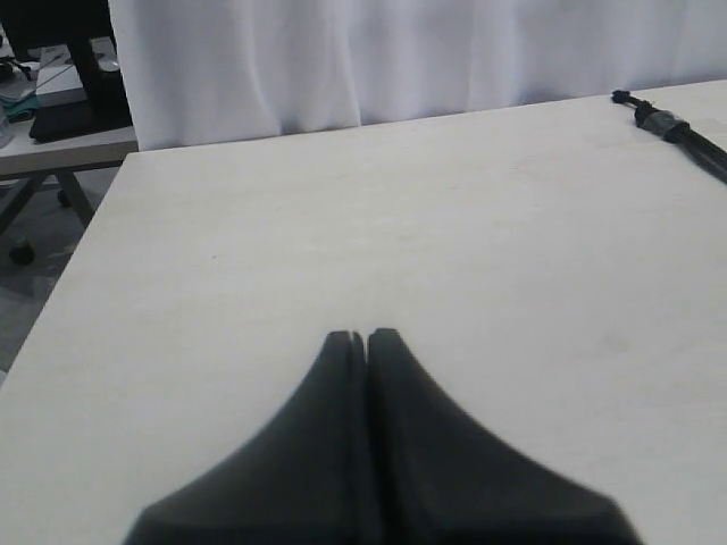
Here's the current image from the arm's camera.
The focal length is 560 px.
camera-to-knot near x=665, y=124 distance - 0.563 metres.
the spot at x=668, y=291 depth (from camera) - 0.391 metres.
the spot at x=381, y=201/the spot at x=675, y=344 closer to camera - The spot at x=675, y=344.
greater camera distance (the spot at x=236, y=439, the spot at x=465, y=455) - The spot at x=236, y=439.
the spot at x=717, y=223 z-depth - 0.450 metres.
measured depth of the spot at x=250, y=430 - 0.320 metres.
